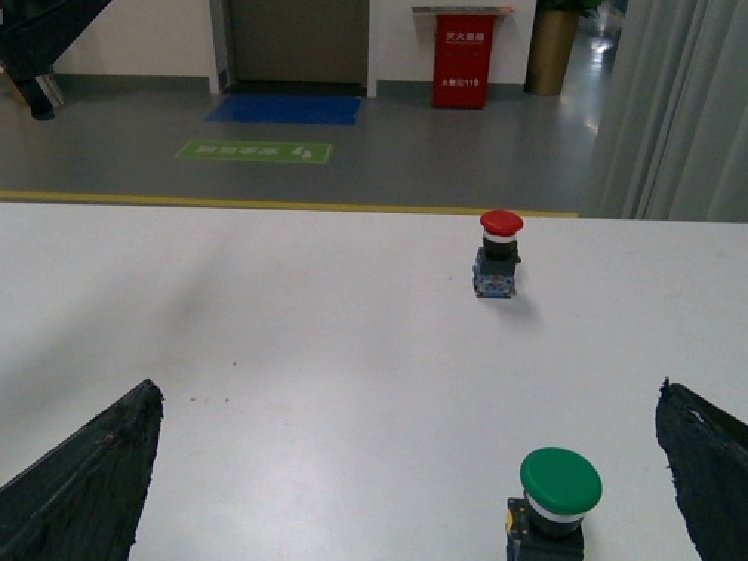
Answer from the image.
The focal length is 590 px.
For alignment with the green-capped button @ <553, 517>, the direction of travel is right.
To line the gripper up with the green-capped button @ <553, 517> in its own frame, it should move 8.5 centimeters to the right and 16.5 centimeters down.
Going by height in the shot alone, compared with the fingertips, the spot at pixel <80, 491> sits lower.
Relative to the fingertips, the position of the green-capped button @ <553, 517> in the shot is lower.
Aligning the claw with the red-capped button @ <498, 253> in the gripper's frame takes 12.2 centimeters to the right and 18.2 centimeters down.
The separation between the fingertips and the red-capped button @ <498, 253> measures 44.2 centimeters.
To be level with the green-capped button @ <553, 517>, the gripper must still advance 10.0 centimeters.
